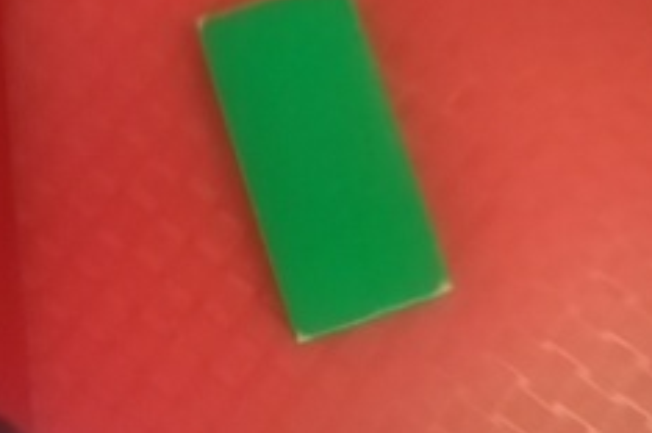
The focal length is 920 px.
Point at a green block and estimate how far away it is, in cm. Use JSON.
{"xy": [348, 234], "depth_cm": 15.7}
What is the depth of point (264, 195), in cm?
15.7
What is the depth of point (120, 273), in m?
0.166
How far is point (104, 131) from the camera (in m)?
0.171
